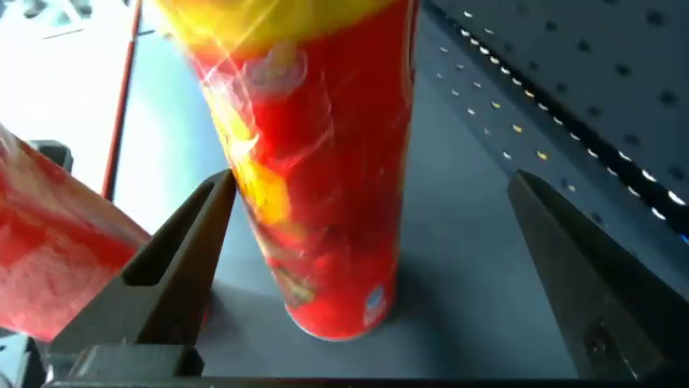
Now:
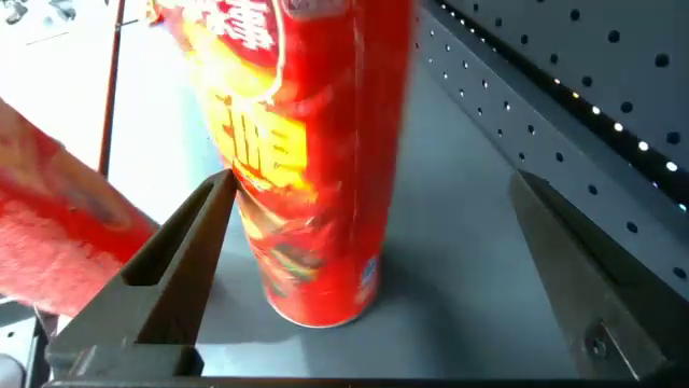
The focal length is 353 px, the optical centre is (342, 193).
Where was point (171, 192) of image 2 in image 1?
hidden
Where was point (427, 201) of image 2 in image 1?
[433, 223]
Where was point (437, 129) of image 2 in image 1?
[445, 149]
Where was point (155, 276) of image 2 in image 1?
on the gripper
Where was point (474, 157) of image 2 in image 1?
[481, 179]
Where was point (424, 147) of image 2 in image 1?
[431, 167]
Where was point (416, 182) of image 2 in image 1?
[422, 204]
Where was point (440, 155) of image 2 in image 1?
[447, 176]
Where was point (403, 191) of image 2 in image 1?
[409, 212]
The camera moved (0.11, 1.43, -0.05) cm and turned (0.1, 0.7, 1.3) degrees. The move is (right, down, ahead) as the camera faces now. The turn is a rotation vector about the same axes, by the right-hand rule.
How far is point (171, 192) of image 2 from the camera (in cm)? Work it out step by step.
Same point in image 1: hidden, so can't triangulate
Depth by eye ≈ 27.7 cm
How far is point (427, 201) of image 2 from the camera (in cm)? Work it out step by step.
Same point in image 1: (433, 223)
Lens distortion: small
Without the rotation = (433, 223) rotated by (-0.1, -0.7, -1.3) degrees = (429, 222)
Parallax in y = 222 - 201 = 21 px
Pixels from centre = 222 - 193 = 29 px
Depth = (focal length × move down - pixels from centre × move ahead) / parallax = (353 × 1.43 - 29 × (-0.05)) / 21 = (504.79 - (-1.45)) / 21 = 506.24 / 21 = 24.1 cm
